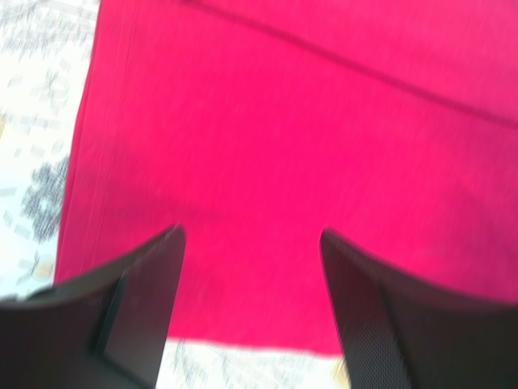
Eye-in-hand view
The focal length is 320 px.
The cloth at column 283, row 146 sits 228 mm from the camera.
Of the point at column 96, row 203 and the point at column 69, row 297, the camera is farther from the point at column 96, row 203.
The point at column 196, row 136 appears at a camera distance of 214 mm.
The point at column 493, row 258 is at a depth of 286 mm.
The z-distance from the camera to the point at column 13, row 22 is 189 mm.
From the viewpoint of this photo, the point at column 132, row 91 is 202 mm away.
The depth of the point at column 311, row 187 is 238 mm.
